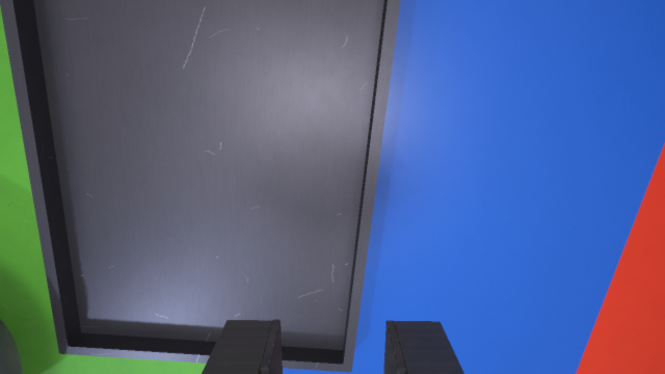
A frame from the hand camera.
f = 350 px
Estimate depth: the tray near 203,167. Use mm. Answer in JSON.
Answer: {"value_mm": 194}
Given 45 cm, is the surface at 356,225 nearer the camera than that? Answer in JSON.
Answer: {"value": true}
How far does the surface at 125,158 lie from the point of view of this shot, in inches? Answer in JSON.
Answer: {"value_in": 7.6}
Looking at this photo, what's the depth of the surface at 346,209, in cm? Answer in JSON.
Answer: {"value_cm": 20.2}
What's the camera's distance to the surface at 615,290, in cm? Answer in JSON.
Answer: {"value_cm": 113.8}
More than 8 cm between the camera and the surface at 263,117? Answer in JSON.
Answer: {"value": true}
